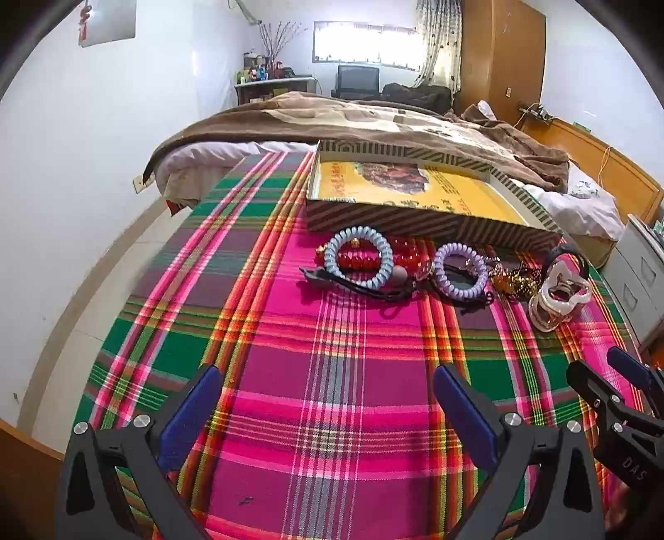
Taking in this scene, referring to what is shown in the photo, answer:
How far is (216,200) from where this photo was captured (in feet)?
0.948

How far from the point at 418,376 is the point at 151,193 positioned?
5.351 ft

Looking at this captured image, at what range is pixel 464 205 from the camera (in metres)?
0.290

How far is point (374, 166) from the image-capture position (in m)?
0.366

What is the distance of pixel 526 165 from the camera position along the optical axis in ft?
2.643

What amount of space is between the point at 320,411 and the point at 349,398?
0.058ft

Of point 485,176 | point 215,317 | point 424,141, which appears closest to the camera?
point 215,317

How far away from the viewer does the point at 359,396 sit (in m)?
0.133

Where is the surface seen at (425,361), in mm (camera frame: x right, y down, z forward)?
(61, 44, 148)

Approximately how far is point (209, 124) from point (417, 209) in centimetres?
75.8

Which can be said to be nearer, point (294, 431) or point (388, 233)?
point (294, 431)

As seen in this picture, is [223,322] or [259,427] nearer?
[259,427]

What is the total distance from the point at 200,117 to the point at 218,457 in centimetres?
212.7

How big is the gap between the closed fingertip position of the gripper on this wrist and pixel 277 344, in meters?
0.040

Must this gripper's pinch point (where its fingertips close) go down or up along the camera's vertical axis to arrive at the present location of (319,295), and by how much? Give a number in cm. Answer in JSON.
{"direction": "up", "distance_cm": 3.1}

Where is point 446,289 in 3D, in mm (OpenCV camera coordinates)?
(90, -1, 180)

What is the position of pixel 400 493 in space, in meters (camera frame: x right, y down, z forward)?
(0.035, 0.101, 0.094)

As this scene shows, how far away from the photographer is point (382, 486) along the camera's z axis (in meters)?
0.097

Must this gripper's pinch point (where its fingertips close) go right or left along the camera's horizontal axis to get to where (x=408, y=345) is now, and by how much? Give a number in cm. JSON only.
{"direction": "right", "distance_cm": 5.1}

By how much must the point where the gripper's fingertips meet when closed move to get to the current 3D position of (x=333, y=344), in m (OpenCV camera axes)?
(0.003, -0.001, 0.026)

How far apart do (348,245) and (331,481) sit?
17.2cm

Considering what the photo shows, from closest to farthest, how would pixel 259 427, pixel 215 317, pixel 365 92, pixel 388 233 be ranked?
pixel 259 427, pixel 215 317, pixel 388 233, pixel 365 92

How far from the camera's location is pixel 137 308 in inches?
6.60

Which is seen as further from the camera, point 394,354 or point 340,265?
point 340,265

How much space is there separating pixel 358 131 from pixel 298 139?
232 mm

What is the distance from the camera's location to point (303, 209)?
0.883 feet

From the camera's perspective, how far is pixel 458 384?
0.087m
